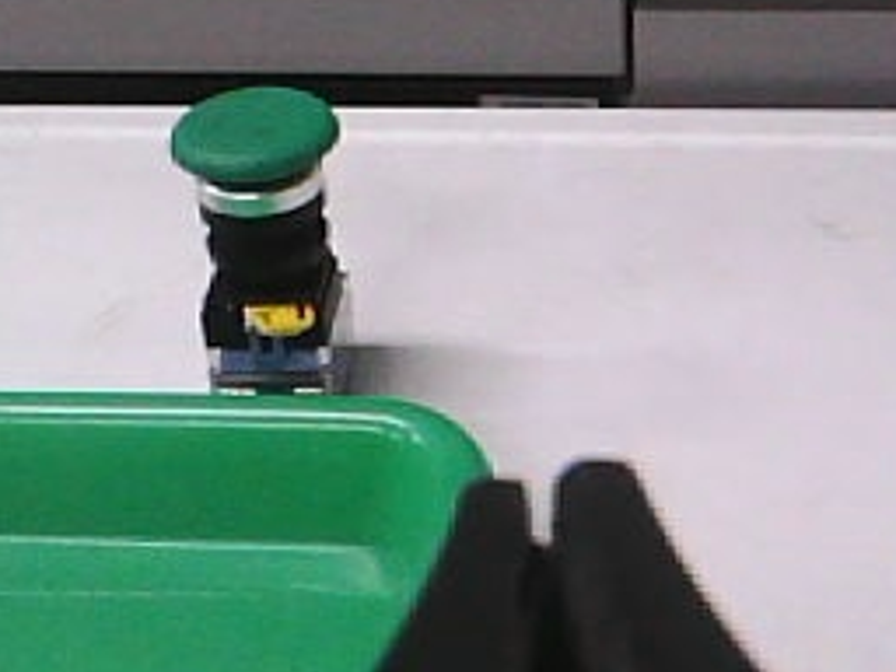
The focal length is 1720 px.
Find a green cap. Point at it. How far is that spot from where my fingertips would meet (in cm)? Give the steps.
Where the fingertips would meet: at (575, 604), depth ≈ 11.7 cm
Green cap: at (250, 138), depth ≈ 38.9 cm
Ahead = object depth − fingertip depth = 38.9 − 11.7 = 27.2 cm
Right of the fingertips ≈ -6.7 cm
Down from the fingertips ≈ -3.0 cm
Total distance = √(ahead² + right² + down²) = √(27.2² + (-6.7)² + (-3.0)²) = 28.2 cm
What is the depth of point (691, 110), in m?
0.56
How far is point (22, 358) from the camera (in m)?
0.45
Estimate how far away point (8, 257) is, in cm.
49.3
